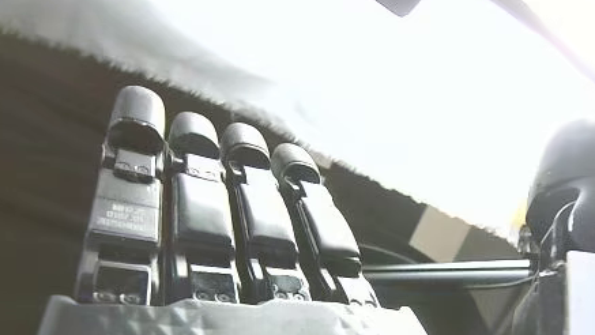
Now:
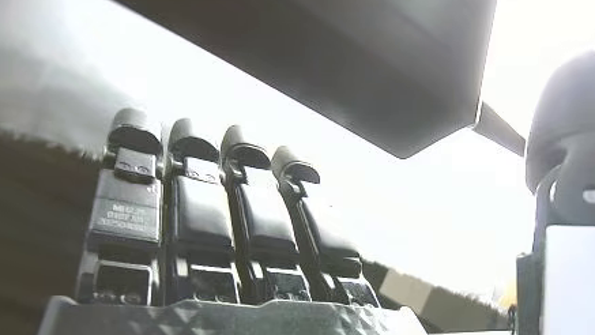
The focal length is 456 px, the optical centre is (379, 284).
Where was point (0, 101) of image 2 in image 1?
[42, 10]
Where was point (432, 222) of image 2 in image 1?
[450, 152]
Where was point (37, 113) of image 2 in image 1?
[75, 25]
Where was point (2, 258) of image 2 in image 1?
[43, 181]
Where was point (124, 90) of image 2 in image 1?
[155, 5]
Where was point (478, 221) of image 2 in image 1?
[497, 153]
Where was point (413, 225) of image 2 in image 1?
[431, 154]
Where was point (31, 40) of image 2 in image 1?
out of view
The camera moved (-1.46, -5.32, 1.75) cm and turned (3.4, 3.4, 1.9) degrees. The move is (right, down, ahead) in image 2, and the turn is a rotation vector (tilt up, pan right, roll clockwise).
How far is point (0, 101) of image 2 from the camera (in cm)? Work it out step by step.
Same point in image 1: (42, 10)
Lens distortion: too large to triangulate
Depth: about 33.9 cm
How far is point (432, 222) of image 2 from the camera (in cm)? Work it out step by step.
Same point in image 1: (450, 152)
Lens distortion: small
Without the rotation = (450, 152) rotated by (-3.4, -3.4, -1.9) degrees = (418, 180)
Disparity in y = 180 - 222 = -42 px
Pixels from centre = 180 - 284 = -104 px
Depth = (focal length * move down - pixels from centre * move ahead) / disparity = (456 * (-5.32) - (-104) * 1.75) / (-42) = (-2425.92 - (-182)) / (-42) = -2243.92 / (-42) = 53.4 cm
